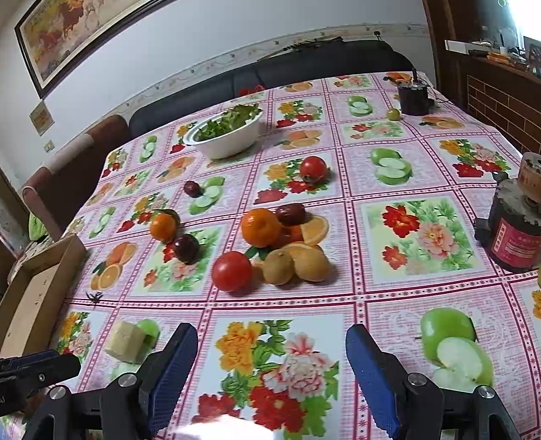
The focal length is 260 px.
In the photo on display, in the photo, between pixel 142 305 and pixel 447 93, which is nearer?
pixel 142 305

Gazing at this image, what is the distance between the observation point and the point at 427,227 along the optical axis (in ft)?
0.678

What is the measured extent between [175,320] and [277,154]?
27.9 centimetres

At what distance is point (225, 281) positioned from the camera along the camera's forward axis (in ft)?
0.667

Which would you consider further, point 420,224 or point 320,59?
point 320,59

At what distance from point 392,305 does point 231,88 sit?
5.034 feet

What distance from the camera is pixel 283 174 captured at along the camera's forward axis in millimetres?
348

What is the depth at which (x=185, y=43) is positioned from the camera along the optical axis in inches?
56.50

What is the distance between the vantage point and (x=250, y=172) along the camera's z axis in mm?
378

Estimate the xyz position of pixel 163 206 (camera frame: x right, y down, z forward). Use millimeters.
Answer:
(-164, -24, 382)

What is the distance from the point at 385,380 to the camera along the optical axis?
0.221ft

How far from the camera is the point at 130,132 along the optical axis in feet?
5.251

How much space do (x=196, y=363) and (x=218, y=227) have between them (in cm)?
16.3

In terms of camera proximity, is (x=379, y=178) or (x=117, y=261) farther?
(x=117, y=261)

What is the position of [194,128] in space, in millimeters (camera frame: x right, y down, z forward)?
(-146, -181, 479)

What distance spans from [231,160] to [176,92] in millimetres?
1587

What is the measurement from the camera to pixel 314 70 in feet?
4.295

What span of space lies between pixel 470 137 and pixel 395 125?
0.126 metres

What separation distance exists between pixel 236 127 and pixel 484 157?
0.385m

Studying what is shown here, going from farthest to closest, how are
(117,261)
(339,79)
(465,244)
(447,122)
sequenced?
(339,79), (447,122), (117,261), (465,244)

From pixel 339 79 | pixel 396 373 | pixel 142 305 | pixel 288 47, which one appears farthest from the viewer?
pixel 288 47

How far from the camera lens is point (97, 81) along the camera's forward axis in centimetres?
154.4

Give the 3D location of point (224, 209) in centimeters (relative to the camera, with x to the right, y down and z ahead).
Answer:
(-5.6, -1.3, 32.2)
